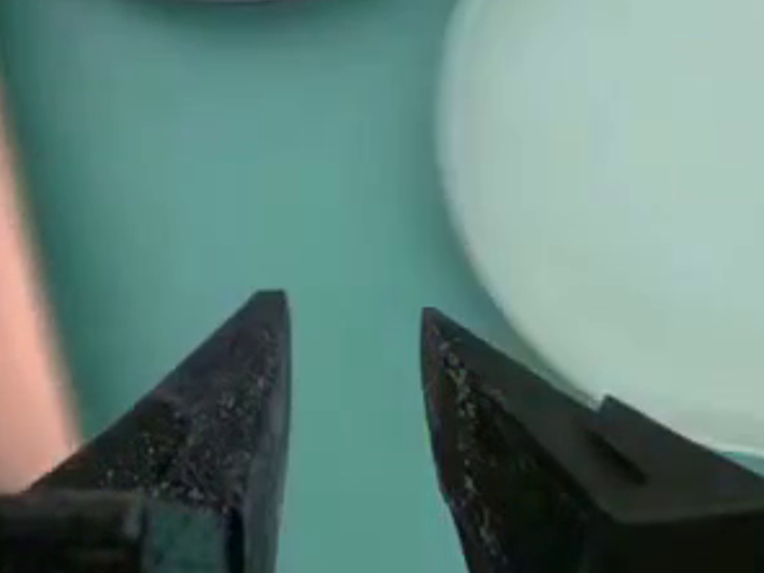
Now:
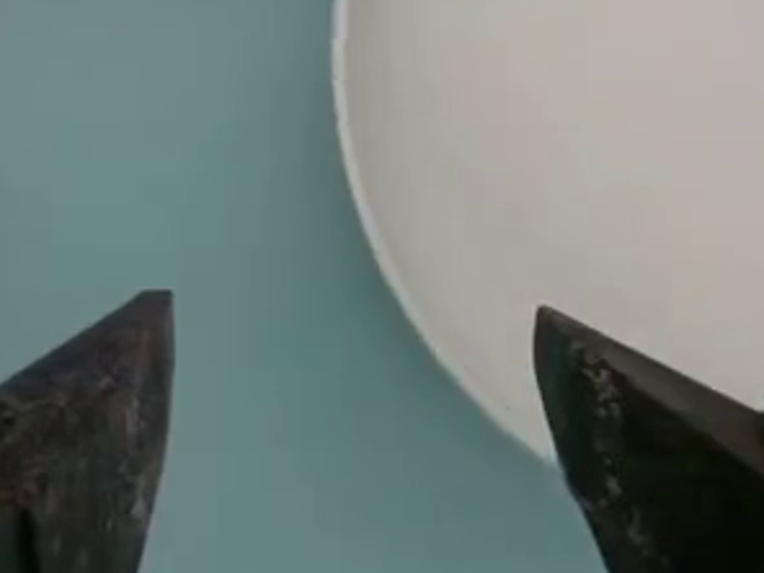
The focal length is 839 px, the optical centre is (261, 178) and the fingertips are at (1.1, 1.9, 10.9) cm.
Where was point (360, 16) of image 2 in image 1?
[464, 107]
